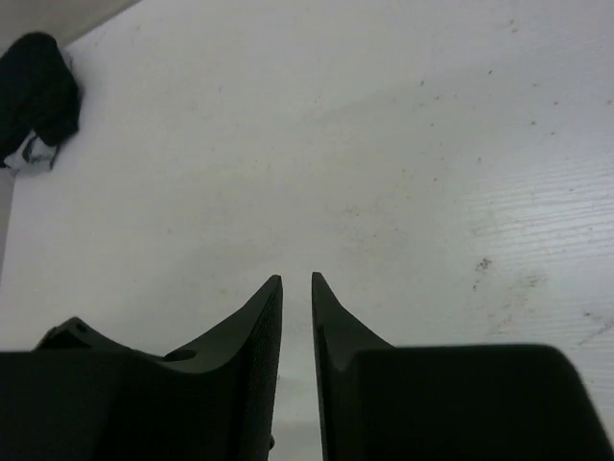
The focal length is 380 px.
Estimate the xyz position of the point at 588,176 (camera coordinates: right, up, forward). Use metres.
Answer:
(0.188, 0.039, 0.250)

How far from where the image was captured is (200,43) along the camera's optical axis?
461 millimetres

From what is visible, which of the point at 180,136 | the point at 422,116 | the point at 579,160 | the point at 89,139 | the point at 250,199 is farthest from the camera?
the point at 89,139

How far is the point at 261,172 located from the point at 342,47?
143mm

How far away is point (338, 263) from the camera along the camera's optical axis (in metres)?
0.33

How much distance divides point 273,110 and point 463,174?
0.20 meters

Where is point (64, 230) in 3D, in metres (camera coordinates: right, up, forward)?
(-0.350, 0.006, 0.537)

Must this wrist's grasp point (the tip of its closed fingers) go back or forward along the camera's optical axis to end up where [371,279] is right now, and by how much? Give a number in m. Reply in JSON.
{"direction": "forward", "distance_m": 0.160}

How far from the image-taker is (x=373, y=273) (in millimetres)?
309

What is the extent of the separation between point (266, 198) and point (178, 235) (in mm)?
121

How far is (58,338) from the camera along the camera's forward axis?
21.4cm

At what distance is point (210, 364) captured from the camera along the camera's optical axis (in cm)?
6.7

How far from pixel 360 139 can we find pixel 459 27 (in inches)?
4.75

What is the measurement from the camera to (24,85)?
1.839ft

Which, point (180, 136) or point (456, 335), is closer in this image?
point (456, 335)

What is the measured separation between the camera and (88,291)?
0.49 metres

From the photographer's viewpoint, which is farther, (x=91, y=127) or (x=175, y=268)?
(x=91, y=127)

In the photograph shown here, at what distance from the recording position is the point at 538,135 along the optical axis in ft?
0.88

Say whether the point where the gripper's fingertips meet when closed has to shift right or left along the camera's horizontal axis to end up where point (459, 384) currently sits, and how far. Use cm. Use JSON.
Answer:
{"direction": "right", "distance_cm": 1.8}

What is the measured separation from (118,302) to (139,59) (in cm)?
33.1

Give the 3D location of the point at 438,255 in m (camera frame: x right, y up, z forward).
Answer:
(0.099, -0.017, 0.287)

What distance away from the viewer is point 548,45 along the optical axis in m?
0.28

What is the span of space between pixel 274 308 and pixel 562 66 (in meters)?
0.28

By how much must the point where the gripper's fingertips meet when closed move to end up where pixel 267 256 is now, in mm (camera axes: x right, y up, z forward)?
(-35, -3, 213)

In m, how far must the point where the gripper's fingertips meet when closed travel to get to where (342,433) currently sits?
0.10

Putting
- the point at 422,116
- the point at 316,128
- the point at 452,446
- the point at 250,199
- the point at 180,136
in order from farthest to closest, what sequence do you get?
the point at 180,136 → the point at 250,199 → the point at 316,128 → the point at 422,116 → the point at 452,446
